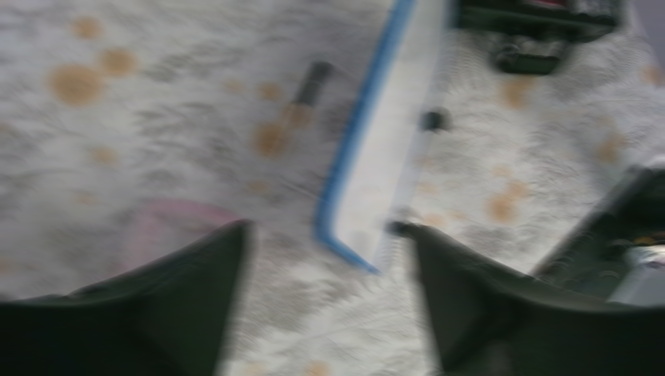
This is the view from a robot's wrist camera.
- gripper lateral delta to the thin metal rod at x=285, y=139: Left 5.0 centimeters
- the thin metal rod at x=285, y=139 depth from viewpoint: 36.5 centimeters
